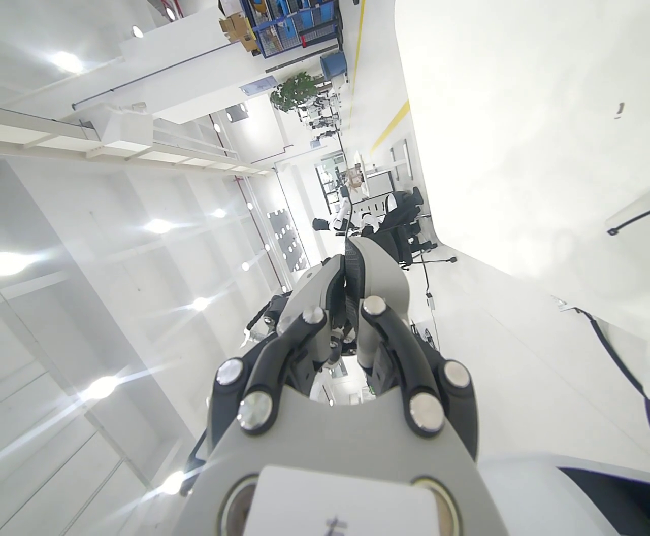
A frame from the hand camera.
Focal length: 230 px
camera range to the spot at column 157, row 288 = 4.14 meters
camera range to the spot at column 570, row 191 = 0.24 meters
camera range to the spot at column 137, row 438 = 3.30 meters
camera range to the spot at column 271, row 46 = 4.10 meters
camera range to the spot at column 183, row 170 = 5.58 meters
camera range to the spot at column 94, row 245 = 3.57 meters
